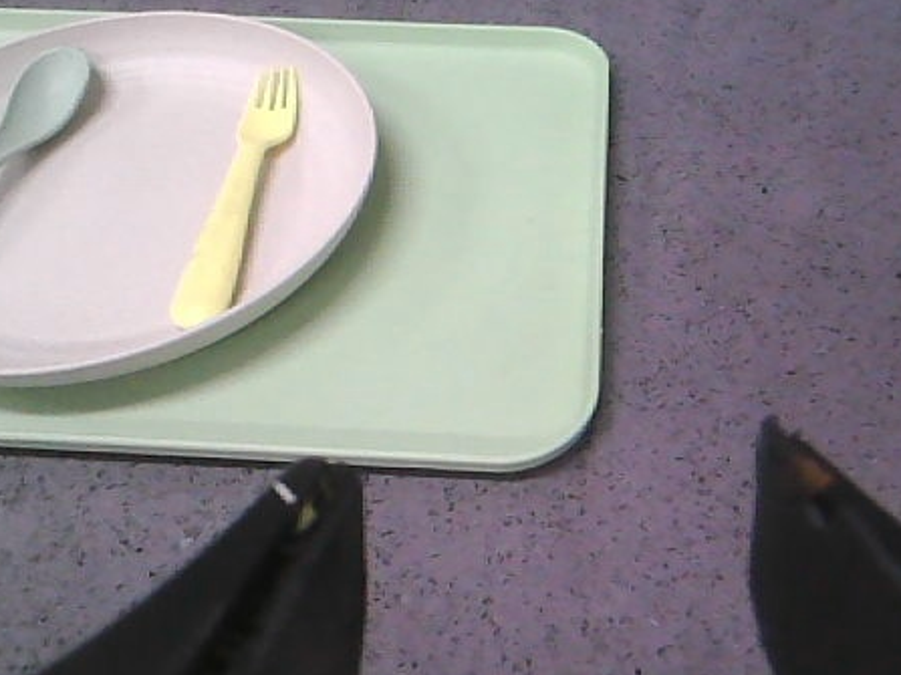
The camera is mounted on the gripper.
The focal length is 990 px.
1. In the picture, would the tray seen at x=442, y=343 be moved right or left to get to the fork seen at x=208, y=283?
left
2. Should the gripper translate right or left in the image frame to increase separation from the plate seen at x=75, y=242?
right
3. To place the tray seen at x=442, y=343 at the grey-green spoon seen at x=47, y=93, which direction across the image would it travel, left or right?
left
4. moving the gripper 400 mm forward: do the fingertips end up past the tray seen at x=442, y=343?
yes
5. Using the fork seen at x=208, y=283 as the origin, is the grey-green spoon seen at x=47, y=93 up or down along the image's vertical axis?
up
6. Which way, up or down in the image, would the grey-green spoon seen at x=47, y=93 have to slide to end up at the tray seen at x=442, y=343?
down
